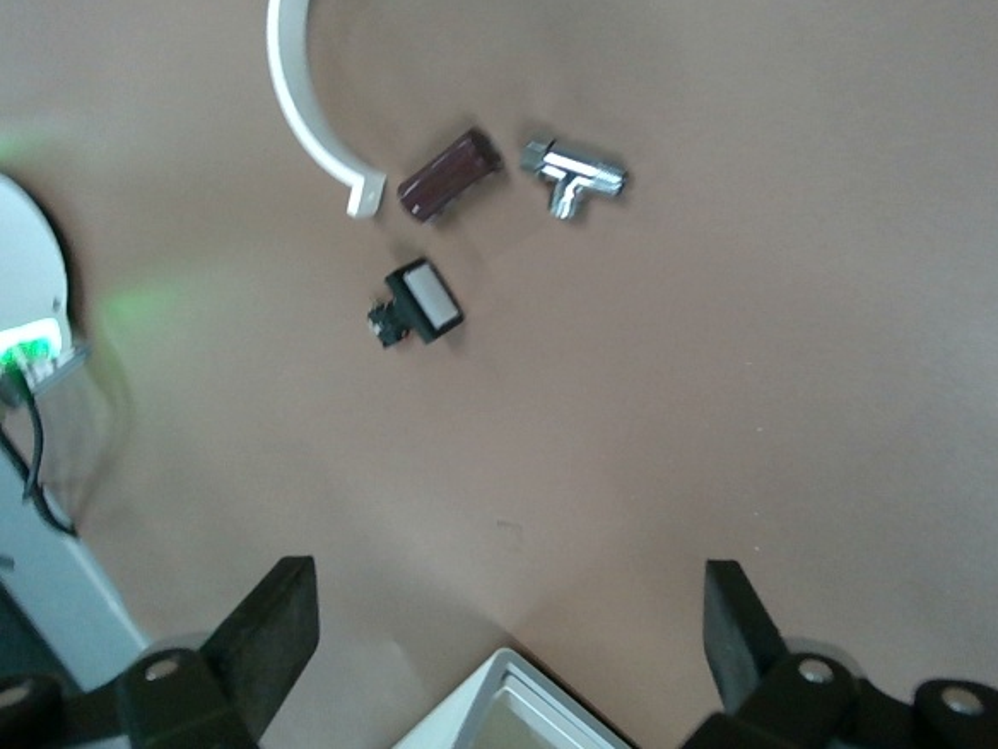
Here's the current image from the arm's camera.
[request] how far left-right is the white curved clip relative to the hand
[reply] It comes to 5.1 inches left.
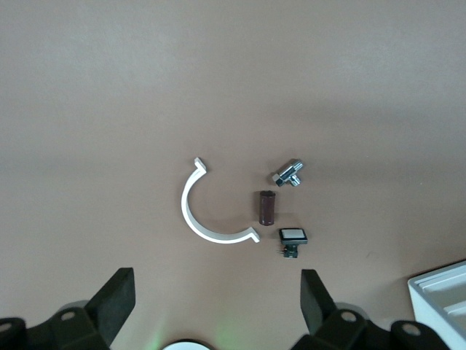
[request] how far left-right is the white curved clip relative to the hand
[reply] It comes to 1.1 inches left.
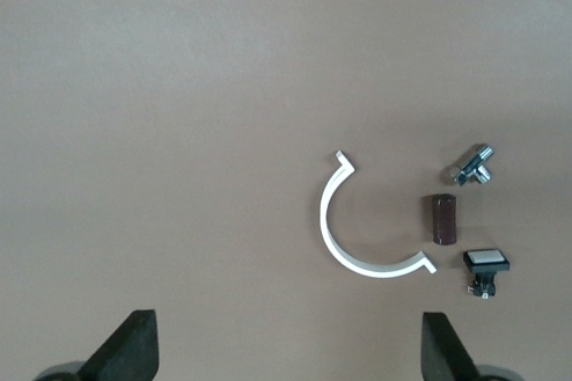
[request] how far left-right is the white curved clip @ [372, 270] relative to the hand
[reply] It comes to 3.2 inches right.
